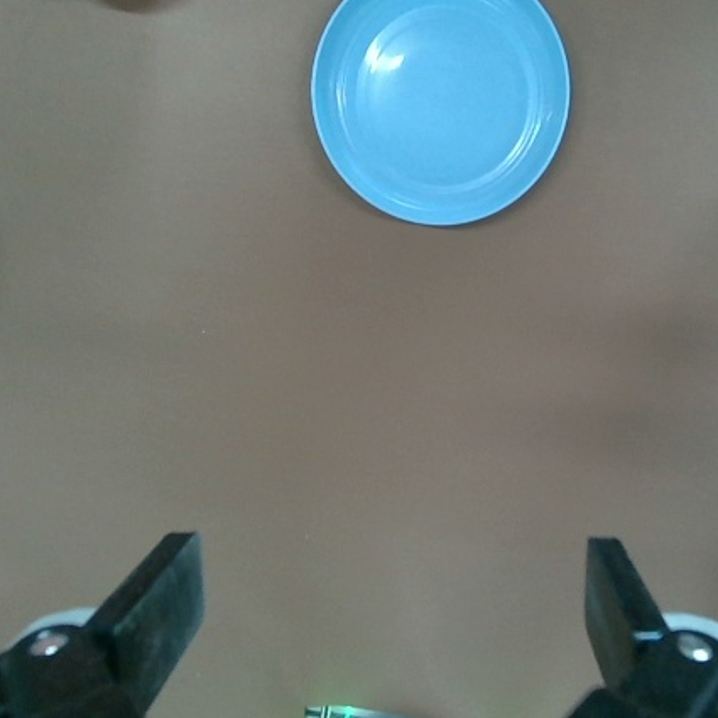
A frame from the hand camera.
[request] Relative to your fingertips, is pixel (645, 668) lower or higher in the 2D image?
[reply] lower
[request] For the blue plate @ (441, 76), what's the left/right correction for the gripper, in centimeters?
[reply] 1.3 cm to the right
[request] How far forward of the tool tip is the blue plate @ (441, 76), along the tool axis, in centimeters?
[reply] roughly 38.1 cm
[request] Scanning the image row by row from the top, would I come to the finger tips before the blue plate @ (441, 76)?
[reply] no
